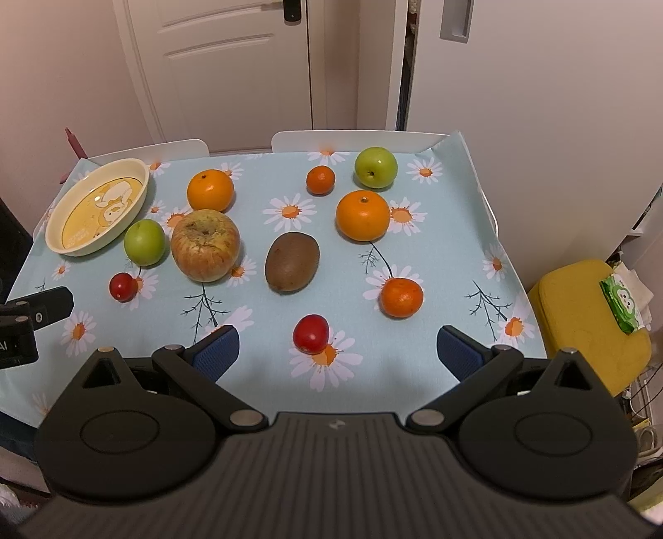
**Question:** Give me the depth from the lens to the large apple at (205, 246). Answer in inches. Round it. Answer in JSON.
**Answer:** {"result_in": 11}

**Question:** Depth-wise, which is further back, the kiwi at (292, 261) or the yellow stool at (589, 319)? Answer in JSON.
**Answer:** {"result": "yellow stool"}

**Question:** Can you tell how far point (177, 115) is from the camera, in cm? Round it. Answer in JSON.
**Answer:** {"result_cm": 123}

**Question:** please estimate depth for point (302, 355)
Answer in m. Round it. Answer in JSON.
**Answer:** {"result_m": 0.26}

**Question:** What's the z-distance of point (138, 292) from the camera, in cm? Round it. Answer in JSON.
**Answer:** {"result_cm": 30}

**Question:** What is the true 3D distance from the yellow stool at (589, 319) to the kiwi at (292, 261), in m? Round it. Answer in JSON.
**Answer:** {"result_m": 0.82}

